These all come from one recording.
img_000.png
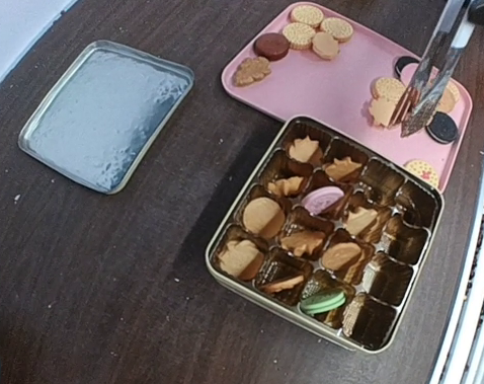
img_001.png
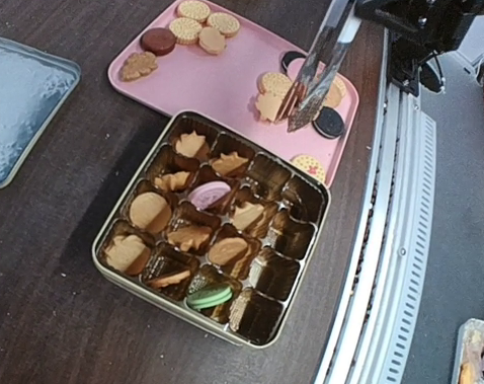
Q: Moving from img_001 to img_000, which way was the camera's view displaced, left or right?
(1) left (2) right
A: (1)
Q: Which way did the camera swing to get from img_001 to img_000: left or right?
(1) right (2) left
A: (2)
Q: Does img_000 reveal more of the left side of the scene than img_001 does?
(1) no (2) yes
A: (2)
